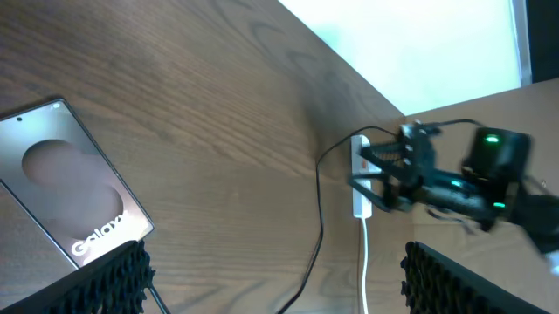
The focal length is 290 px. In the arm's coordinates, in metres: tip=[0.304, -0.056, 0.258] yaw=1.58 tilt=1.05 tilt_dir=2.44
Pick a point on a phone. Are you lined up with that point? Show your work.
Phone: at (63, 181)
Where the gripper would land, going straight down: (67, 239)
Offset right in the picture ≈ -0.013 m
Offset up in the picture ≈ 0.052 m
Picture right, in the arm's axes = (cos(yaw), sin(yaw)) = (cos(1.58), sin(1.58)) = (-0.009, 1.000)
Picture up, in the arm's axes = (-sin(yaw), cos(yaw)) = (-1.000, -0.009)
Move = offset right × picture right + offset up × picture up = -0.013 × (-0.009, 1.000) + 0.052 × (-1.000, -0.009) = (-0.052, -0.013) m
New position = tip + move = (0.304, -0.056) + (-0.052, -0.013) = (0.252, -0.069) m
Length of the move = √((-0.052)² + (-0.013)²) = 0.054 m
Lined up (within 0.02 m)? 0.054 ≥ 0.02, so no
